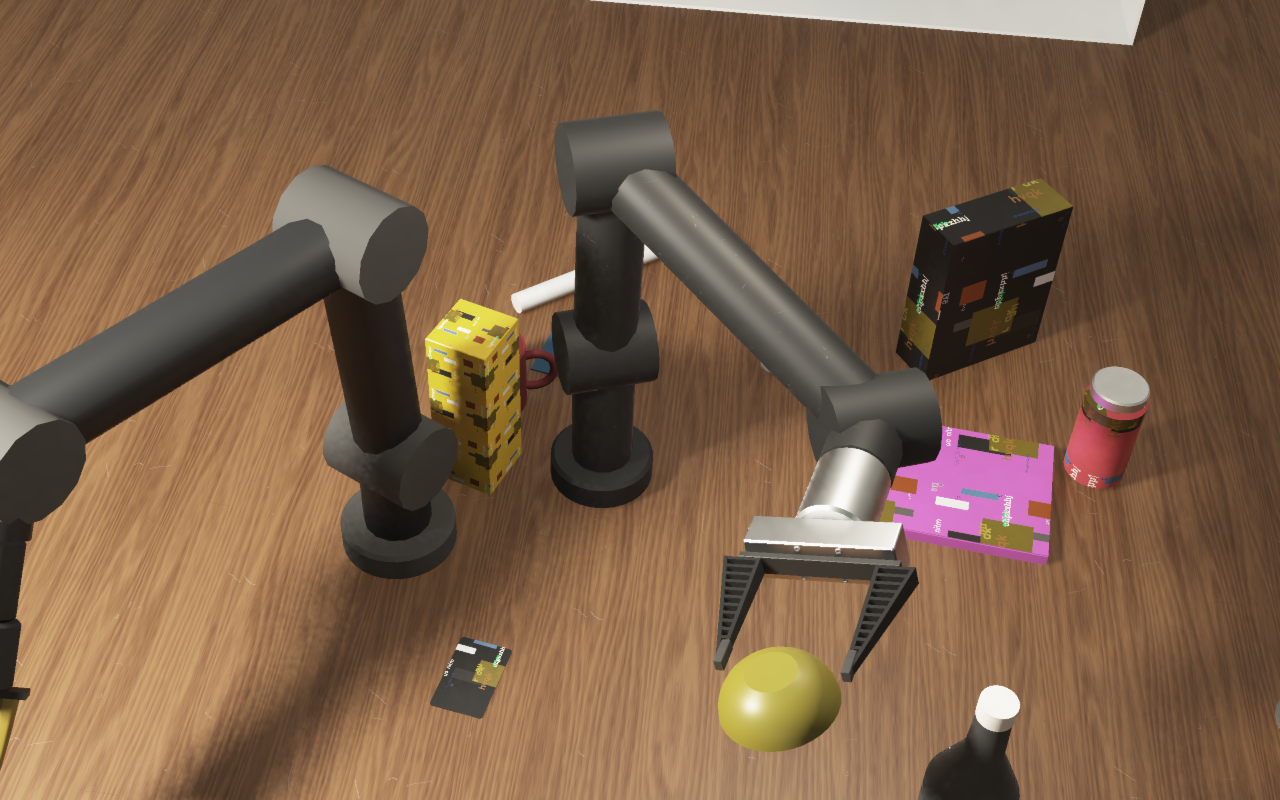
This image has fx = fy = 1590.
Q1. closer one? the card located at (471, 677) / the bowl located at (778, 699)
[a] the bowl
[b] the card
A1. a

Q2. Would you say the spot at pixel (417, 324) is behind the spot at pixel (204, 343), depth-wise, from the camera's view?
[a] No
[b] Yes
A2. b

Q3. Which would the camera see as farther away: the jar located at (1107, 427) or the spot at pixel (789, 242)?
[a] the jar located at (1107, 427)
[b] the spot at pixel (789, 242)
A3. b

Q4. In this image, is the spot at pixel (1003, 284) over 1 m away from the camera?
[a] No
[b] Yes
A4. b

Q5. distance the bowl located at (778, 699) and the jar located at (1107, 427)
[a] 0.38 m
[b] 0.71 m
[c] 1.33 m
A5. b

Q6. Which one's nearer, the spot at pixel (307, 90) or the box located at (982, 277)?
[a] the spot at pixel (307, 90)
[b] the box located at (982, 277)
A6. b

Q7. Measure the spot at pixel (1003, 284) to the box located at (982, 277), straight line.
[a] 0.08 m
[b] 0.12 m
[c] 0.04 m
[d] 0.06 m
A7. c

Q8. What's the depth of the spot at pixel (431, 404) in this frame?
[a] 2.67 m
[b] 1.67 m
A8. b

